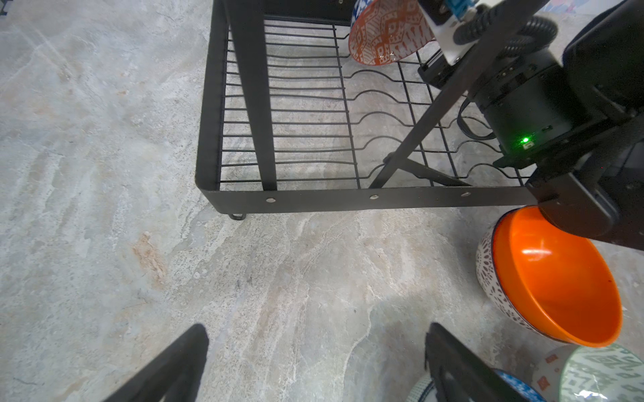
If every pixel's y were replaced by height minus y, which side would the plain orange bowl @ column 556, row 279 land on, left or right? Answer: right
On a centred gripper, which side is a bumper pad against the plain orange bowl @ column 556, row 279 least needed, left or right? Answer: left
